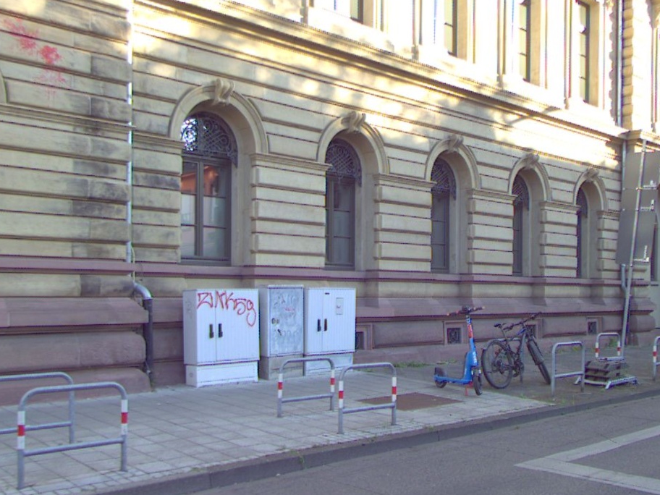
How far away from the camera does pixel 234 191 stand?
1218 cm

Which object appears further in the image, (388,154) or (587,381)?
(388,154)

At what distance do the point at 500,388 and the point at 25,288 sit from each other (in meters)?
6.81

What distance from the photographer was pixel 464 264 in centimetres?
1614

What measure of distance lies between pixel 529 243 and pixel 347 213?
6.03 m

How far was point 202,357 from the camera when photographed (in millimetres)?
10300

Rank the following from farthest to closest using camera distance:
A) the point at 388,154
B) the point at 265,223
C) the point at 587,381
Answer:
1. the point at 388,154
2. the point at 265,223
3. the point at 587,381

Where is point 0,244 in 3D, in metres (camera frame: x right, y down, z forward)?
(-4.08, -0.04, 8.72)

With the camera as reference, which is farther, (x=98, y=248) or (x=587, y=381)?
(x=587, y=381)

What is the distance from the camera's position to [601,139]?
19972 mm

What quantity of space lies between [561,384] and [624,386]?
3.24ft

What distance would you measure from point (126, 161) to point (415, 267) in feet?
21.9

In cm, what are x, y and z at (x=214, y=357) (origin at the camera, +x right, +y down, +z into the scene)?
(-170, 156, 1045)

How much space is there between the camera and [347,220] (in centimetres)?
1447

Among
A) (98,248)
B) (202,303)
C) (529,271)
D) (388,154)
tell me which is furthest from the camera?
(529,271)

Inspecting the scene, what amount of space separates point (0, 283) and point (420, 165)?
8.72 m

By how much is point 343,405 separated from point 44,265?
4162mm

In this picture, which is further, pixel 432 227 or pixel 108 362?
pixel 432 227

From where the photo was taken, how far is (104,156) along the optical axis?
9.72 m

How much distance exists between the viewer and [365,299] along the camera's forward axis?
45.7ft

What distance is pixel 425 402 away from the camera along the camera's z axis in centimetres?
939

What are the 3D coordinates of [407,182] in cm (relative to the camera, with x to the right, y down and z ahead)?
(154, -123, 1458)

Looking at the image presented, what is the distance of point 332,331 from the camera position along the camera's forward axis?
1208 cm
